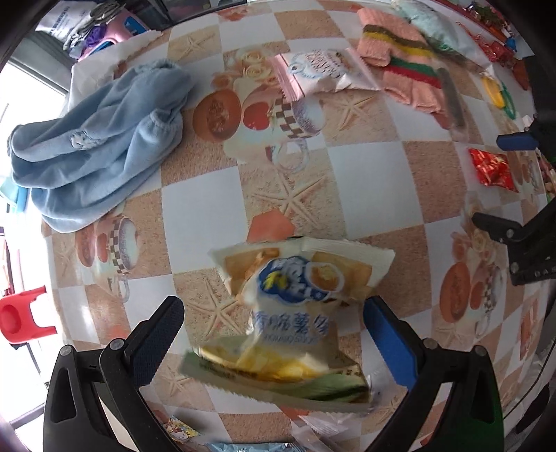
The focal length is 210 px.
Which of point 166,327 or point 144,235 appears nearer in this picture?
point 166,327

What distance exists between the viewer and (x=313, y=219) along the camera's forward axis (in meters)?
0.161

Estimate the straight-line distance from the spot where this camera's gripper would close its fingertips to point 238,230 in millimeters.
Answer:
60

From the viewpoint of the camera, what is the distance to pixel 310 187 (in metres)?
0.161

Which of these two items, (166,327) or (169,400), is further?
(169,400)

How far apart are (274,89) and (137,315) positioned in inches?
10.08

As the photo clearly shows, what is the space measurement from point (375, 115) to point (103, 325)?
36.8 centimetres

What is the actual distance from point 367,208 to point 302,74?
0.133 metres

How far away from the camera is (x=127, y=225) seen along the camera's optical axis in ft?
0.576

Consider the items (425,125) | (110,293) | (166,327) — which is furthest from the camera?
(110,293)

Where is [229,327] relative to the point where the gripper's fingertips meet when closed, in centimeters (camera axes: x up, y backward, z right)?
(-4.1, -3.6, -3.7)

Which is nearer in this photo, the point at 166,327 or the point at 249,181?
the point at 166,327

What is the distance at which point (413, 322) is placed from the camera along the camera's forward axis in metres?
0.153

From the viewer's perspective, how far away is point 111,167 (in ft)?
0.540

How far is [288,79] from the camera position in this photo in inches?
6.12

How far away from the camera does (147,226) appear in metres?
0.173

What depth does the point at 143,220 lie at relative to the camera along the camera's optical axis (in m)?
0.174

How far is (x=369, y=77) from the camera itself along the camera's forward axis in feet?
0.492

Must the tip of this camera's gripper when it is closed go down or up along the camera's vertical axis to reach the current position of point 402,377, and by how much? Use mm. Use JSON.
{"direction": "down", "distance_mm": 20}

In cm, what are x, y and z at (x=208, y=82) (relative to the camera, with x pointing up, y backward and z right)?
(15.8, -17.0, -6.6)

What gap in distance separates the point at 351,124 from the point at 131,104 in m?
0.200

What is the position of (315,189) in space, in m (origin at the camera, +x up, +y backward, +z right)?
(0.037, -0.161, 0.033)

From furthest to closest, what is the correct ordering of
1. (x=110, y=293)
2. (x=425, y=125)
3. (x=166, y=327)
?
(x=110, y=293) → (x=425, y=125) → (x=166, y=327)

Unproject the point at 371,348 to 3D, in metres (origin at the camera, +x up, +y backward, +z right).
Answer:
(-0.097, -0.155, 0.085)

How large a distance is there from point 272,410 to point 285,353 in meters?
0.142

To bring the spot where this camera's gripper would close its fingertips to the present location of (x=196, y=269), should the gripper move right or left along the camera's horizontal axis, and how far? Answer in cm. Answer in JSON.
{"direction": "left", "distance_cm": 6.3}

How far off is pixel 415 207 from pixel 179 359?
25.8 centimetres
